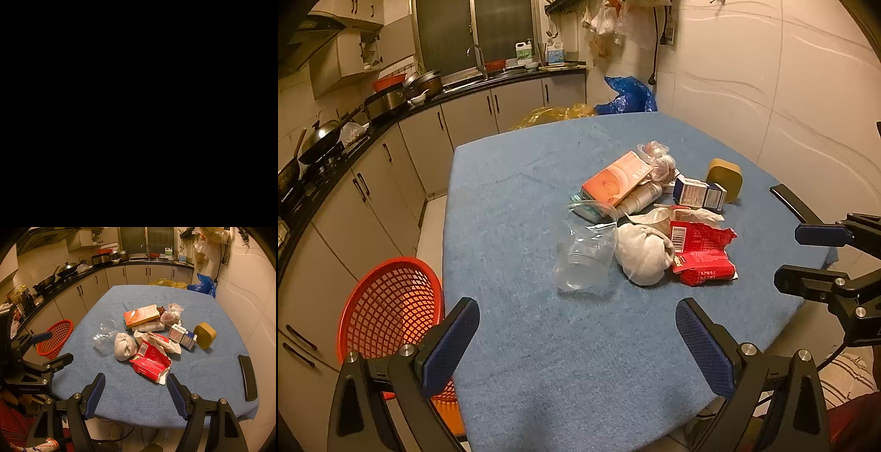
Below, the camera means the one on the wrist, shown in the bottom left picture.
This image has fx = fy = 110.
* **the white wad at pixel (125, 347) real width (cm):** 5.7
* **depth of the white wad at pixel (125, 347) (cm):** 23.7
* **camera depth of the orange carton at pixel (141, 315) (cm):** 29.8
